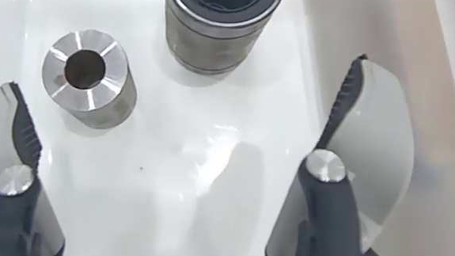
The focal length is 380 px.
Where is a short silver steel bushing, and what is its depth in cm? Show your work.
Pixel: (90, 79)
Edge pixels: (62, 107), (122, 48)
Span in the image = sqrt((122 - 62)^2 + (107 - 48)^2) = 84 px
Actual span ≈ 3.6 cm
Depth = focal length * actual span / span in the image = 380 * 3.6 / 84 = 16.3 cm
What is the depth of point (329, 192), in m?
0.081
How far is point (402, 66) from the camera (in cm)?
14.6
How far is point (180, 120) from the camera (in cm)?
21.0
